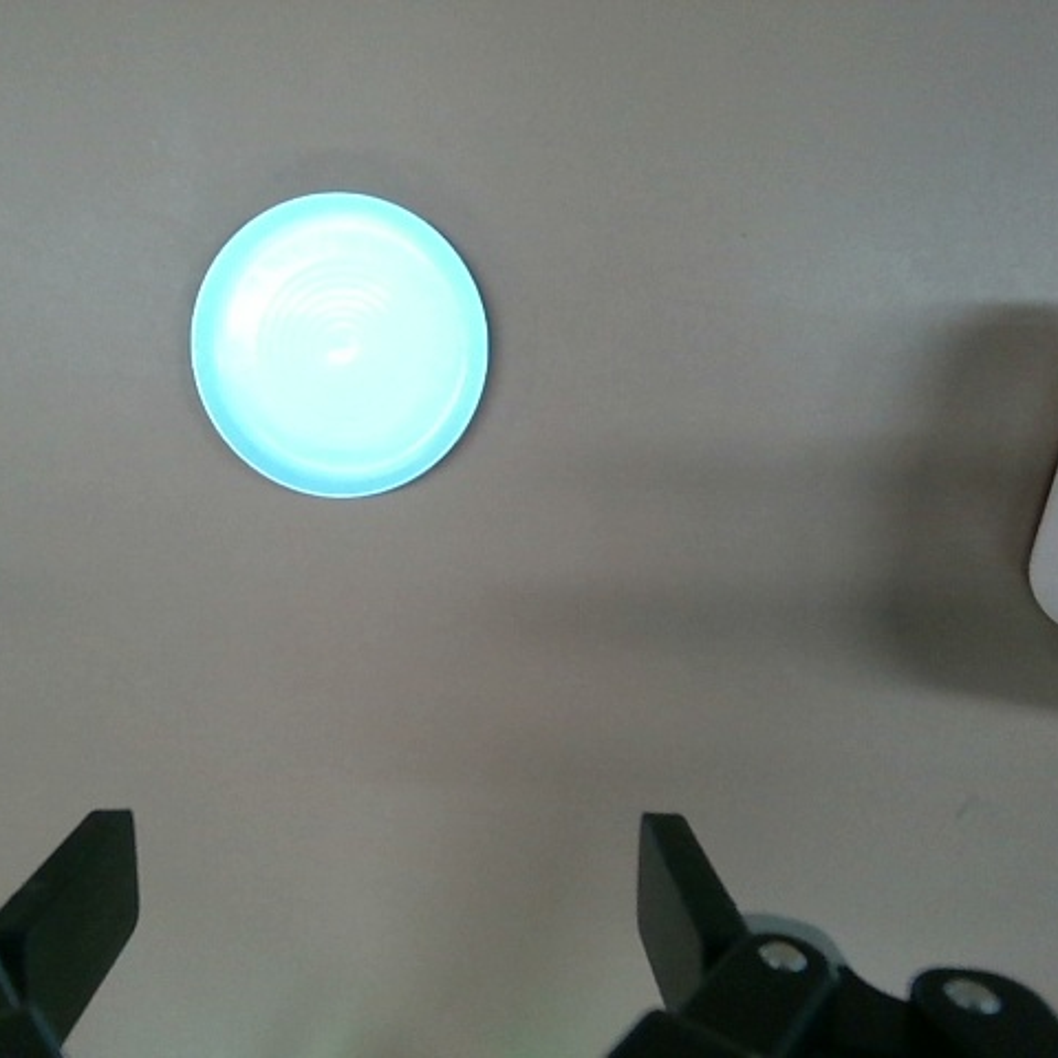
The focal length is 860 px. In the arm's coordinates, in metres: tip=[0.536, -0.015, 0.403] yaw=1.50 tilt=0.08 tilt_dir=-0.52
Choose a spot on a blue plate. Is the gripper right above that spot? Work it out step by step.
Blue plate: at (342, 342)
Going straight down, the gripper lands at: (448, 530)
Gap right in the picture ~ -0.065 m
Gap up in the picture ~ 0.124 m
Picture right, in the arm's axes = (cos(yaw), sin(yaw)) = (cos(1.50), sin(1.50)) = (0.071, 0.997)
Picture up, in the arm's axes = (-sin(yaw), cos(yaw)) = (-0.997, 0.071)
Move = gap right * picture right + gap up * picture up = -0.065 * (0.071, 0.997) + 0.124 * (-0.997, 0.071) = (-0.128, -0.056) m
Target = tip + move = (0.536, -0.015) + (-0.128, -0.056) = (0.408, -0.071) m
Length of the move = sqrt((-0.128)**2 + (-0.056)**2) = 0.140 m
Lined up (within 0.02 m)? 0.140 >= 0.02, so no
